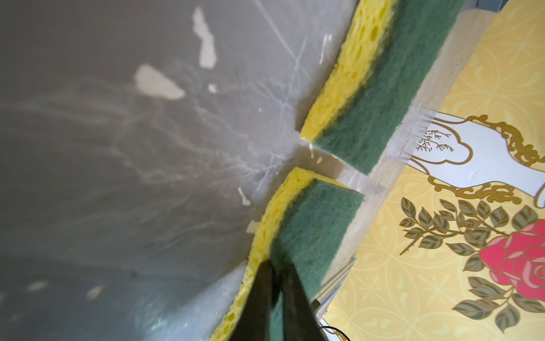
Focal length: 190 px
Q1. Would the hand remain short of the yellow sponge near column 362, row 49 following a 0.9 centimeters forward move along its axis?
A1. Yes

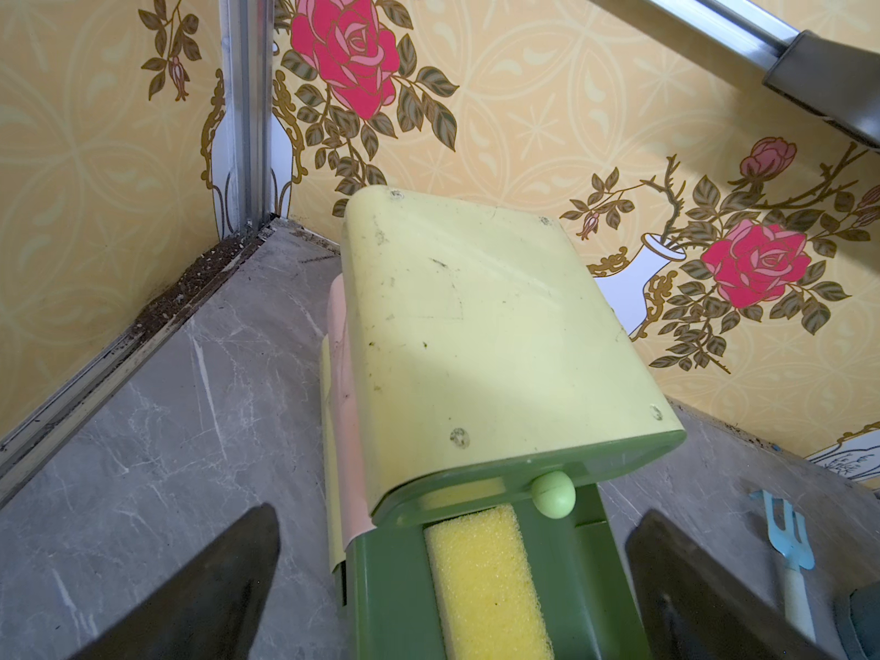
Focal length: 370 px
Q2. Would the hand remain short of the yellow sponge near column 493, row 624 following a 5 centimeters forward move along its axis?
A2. Yes

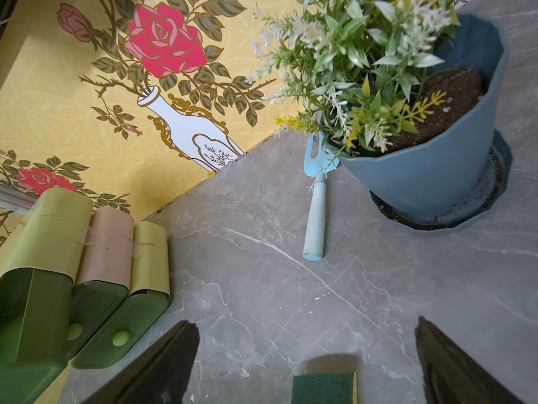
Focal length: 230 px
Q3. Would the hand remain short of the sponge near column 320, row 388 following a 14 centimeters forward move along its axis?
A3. No

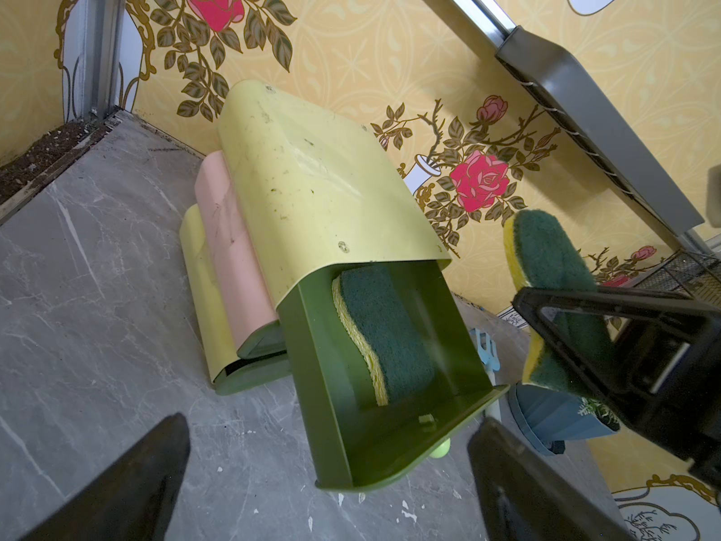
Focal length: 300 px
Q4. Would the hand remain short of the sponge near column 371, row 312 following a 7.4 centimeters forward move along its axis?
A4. Yes

